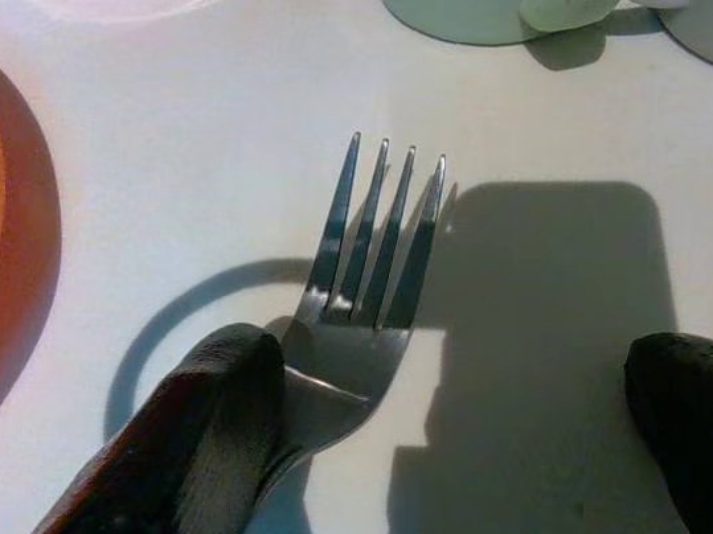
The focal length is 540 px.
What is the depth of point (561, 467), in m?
0.100
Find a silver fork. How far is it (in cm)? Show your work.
Location: (344, 343)
Endpoints: (298, 309), (407, 347)
Apparent size = sqrt((407 - 298)**2 + (347 - 309)**2) = 115 px
True size ~ 2.6 cm
Distance from the camera = focal length * true size / apparent size = 540 * 2.6 / 115 = 12.2 cm
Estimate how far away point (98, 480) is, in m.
0.061
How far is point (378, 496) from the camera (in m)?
0.100
